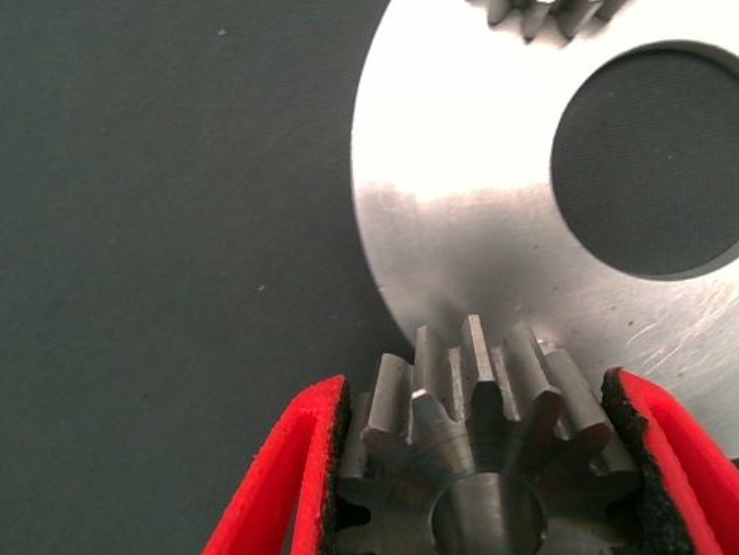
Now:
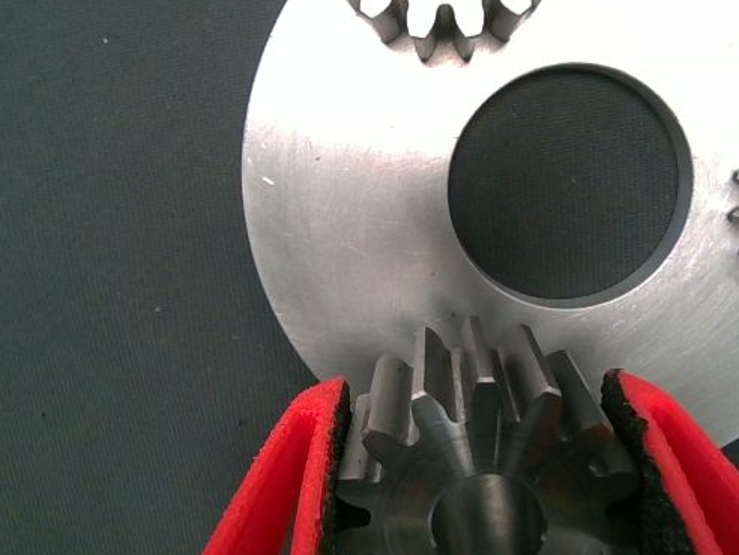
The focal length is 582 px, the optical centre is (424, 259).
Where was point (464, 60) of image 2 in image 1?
[567, 41]
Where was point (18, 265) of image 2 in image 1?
[129, 247]
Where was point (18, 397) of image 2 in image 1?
[122, 378]
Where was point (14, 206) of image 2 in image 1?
[128, 190]
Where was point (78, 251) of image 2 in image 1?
[187, 233]
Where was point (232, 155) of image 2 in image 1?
[338, 137]
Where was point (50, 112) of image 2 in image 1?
[167, 99]
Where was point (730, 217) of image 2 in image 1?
out of view
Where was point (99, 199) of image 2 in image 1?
[210, 181]
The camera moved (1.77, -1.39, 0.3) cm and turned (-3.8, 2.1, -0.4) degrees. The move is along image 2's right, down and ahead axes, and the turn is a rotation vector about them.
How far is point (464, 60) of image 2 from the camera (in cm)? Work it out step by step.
Same point in image 1: (567, 41)
Lens distortion: small
Corrected for the turn = (567, 41) rotated by (3.8, -2.1, 0.4) degrees = (550, -1)
Parallax in x = 550 − 464 = 86 px
Pixels from centre = 550 − 424 = 126 px
Depth = (focal length × move right − pixels from centre × move ahead) / parallax = (582 × 1.77 − 126 × 0.3) / 86 = (1030.14 − 37.8) / 86 = 992.34 / 86 = 11.5 cm
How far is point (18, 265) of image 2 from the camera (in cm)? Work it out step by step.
Same point in image 1: (129, 247)
Lens distortion: small
Corrected for the turn = (129, 247) rotated by (3.8, -2.1, 0.4) degrees = (101, 205)
Parallax in x = 101 − 18 = 83 px
Pixels from centre = 101 − 424 = -323 px
Depth = (focal length × move right − pixels from centre × move ahead) / parallax = (582 × 1.77 − (-323) × 0.3) / 83 = (1030.14 − (-96.9)) / 83 = 1127.04 / 83 = 13.6 cm
